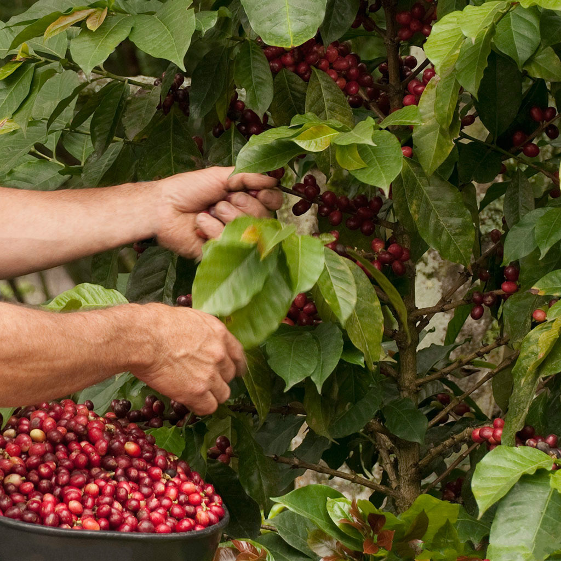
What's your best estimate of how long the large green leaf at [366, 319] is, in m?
It measures roughly 0.142 meters.
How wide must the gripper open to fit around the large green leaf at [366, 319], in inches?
Somewhere near 2.0 inches.
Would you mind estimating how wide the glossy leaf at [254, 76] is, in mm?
I'd estimate 52 millimeters.
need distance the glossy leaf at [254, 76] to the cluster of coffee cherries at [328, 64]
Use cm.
I'd say 13.5 centimeters.
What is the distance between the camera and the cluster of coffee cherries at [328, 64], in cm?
That's 170.0 centimeters.
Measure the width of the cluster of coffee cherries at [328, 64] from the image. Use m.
Around 0.073 meters across.
